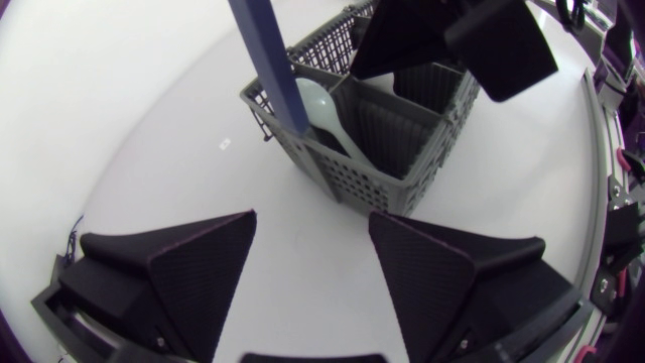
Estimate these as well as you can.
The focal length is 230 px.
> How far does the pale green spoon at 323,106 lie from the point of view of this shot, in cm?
14.5 cm
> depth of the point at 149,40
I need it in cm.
41.6 cm
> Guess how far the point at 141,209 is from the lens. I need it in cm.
32.4 cm
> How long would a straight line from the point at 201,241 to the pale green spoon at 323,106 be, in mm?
112 mm
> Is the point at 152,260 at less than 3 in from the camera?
yes
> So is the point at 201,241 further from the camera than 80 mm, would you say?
no
